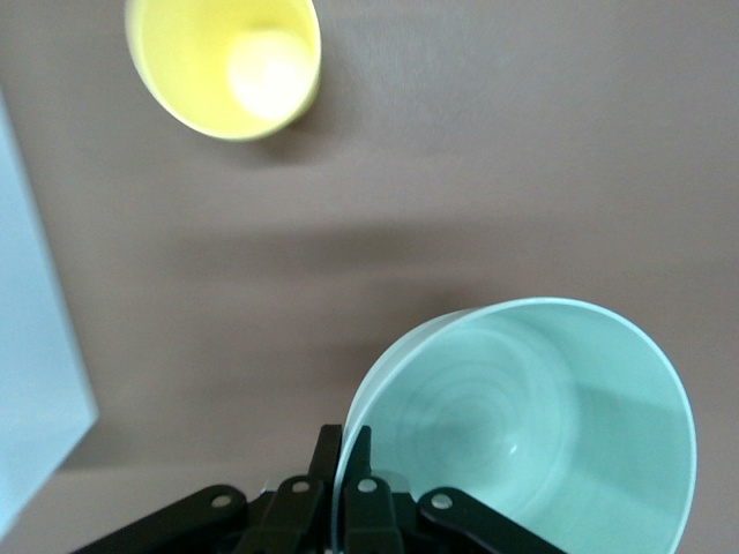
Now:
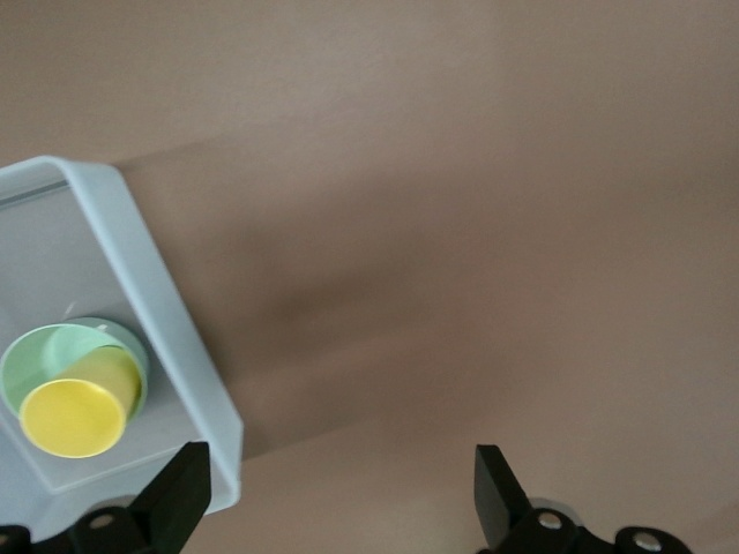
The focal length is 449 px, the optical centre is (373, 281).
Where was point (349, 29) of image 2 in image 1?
out of view
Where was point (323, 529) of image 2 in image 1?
out of view
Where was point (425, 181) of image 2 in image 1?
[449, 112]
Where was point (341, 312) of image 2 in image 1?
[261, 299]
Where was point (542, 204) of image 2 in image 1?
[639, 206]
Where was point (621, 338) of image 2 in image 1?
[709, 464]
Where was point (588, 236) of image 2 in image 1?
[702, 281]
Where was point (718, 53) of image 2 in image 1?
out of view
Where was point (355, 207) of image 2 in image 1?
[319, 126]
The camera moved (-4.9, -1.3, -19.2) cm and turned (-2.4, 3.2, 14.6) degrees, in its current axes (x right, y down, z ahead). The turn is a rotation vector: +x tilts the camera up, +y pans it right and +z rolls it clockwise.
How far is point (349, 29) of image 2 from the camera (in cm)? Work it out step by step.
Match in image 1: out of view, so can't triangulate
Depth by eye ≈ 38.8 cm
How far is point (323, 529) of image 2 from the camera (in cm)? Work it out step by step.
Match in image 1: out of view, so can't triangulate
Depth by eye ≈ 56.6 cm
